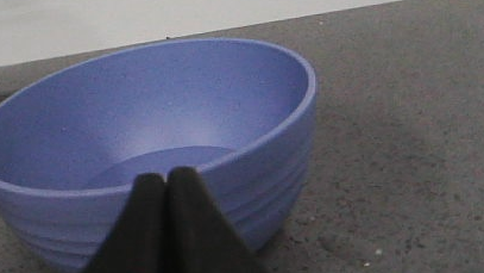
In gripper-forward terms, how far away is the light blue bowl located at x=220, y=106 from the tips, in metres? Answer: The axial distance from the jaws to the light blue bowl located at x=220, y=106 is 0.182 m.
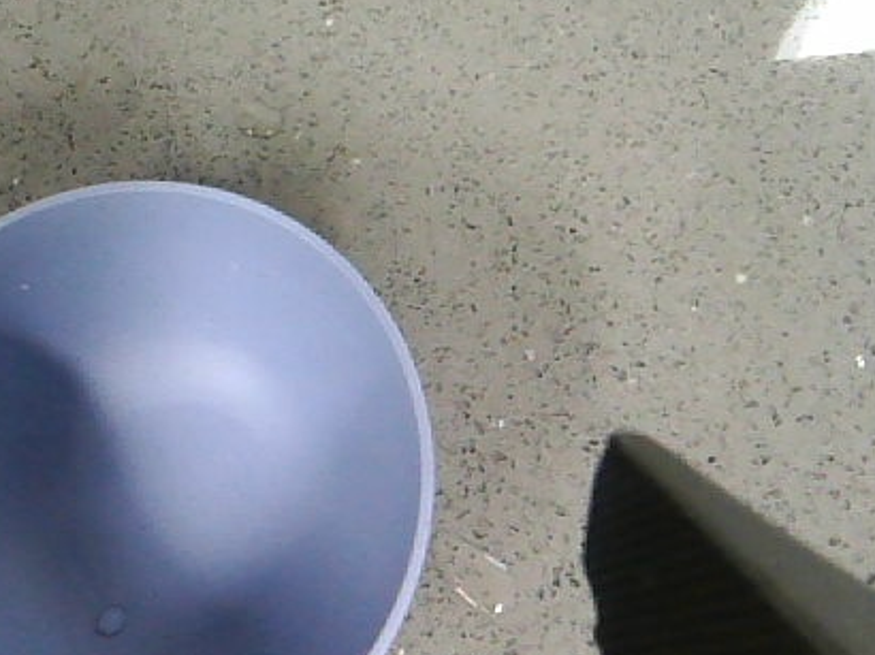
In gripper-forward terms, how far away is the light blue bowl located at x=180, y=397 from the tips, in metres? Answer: The axial distance from the jaws to the light blue bowl located at x=180, y=397 is 0.183 m.
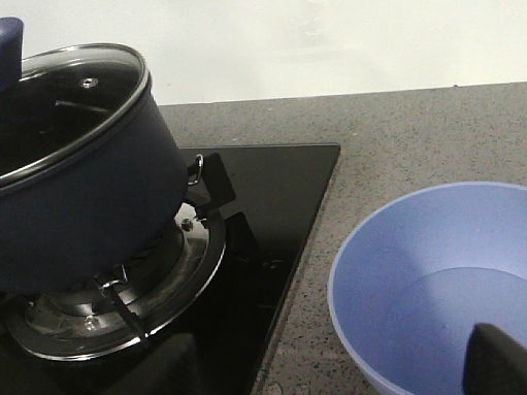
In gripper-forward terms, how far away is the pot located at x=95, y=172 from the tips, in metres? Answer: The axial distance from the jaws to the pot located at x=95, y=172 is 0.180 m.
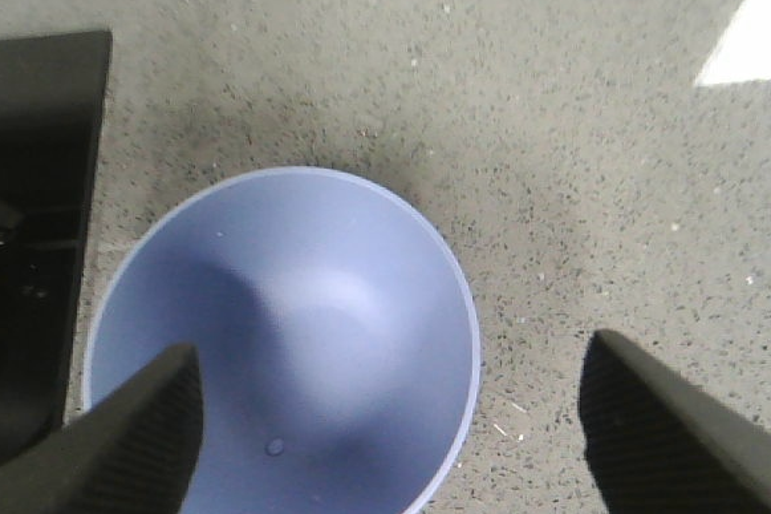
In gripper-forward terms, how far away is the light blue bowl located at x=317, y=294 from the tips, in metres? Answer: The axial distance from the jaws to the light blue bowl located at x=317, y=294 is 0.179 m.
